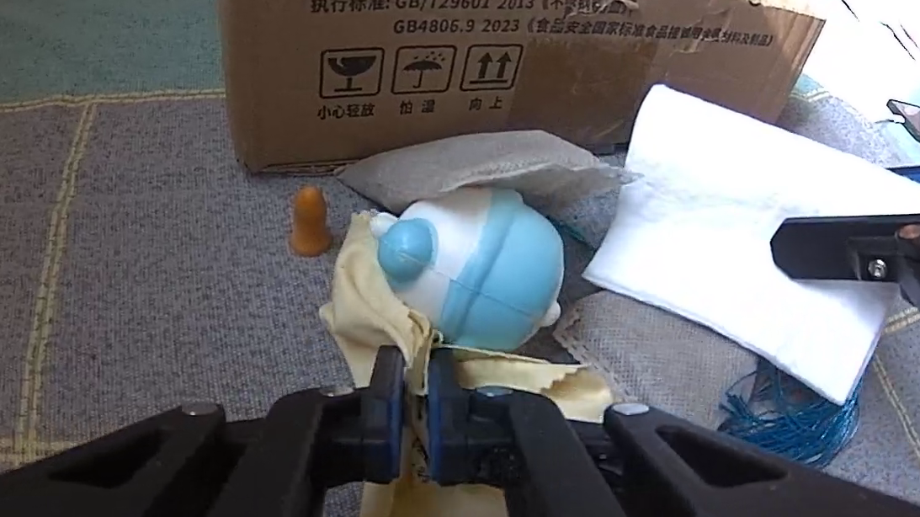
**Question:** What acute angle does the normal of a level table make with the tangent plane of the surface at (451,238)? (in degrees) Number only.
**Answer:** 64

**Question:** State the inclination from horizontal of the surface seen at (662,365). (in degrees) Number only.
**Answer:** 21

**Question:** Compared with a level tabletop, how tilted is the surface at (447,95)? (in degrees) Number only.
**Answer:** 89

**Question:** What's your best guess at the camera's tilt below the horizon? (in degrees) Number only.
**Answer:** 50

